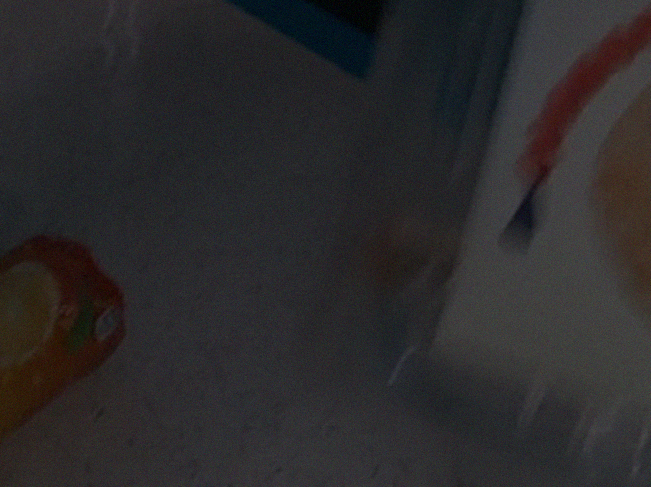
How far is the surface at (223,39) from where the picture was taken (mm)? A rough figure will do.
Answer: 677 millimeters.
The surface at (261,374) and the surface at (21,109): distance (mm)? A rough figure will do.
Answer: 230 millimeters.
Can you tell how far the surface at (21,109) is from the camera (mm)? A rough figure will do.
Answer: 579 millimeters.
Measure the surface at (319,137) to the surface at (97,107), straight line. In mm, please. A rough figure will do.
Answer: 140 millimeters.
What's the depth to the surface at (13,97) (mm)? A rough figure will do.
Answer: 587 millimeters.
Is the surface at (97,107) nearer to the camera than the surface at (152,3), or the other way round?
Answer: The surface at (97,107).
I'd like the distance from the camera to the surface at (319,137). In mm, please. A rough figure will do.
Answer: 621 millimeters.
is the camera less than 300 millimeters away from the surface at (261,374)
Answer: No.
